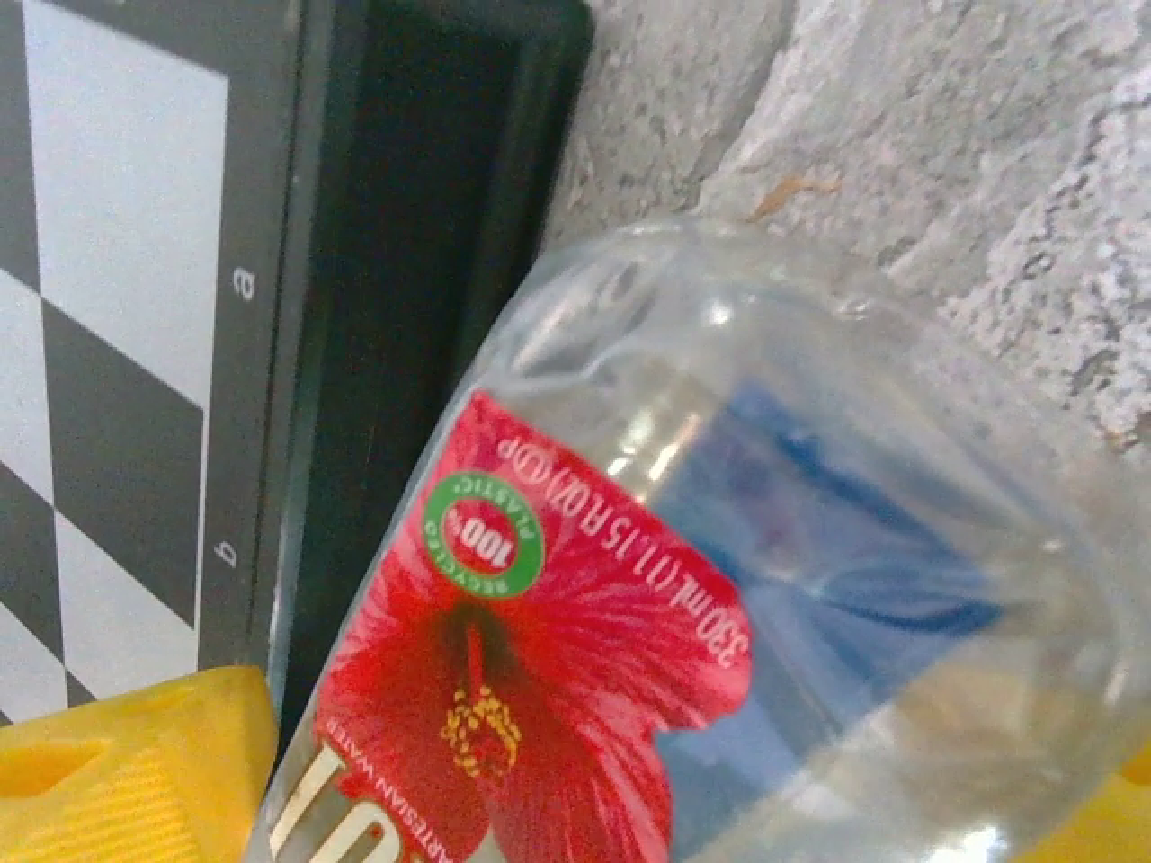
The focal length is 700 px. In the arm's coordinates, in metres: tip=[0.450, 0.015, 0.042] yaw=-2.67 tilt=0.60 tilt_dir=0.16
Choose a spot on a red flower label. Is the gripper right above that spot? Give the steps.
Red flower label: pixel (720, 594)
Where the gripper would land: (585, 698)
Gap right in the picture ≈ 0.022 m
Gap up in the picture ≈ 0.026 m
Picture right, in the arm's axes = (cos(yaw), sin(yaw)) = (cos(-2.67), sin(-2.67)) = (-0.891, -0.454)
Picture up, in the arm's axes = (-sin(yaw), cos(yaw)) = (0.454, -0.891)
Move = gap right × picture right + gap up × picture up = 0.022 × (-0.891, -0.454) + 0.026 × (0.454, -0.891) = (-0.008, -0.033) m
Goal = tip + move = (0.450, 0.015) + (-0.008, -0.033) = (0.442, -0.018) m
Length of the move = √((-0.008)² + (-0.033)²) = 0.034 m
Lined up (within 0.02 m)? 0.034 ≥ 0.02, so no
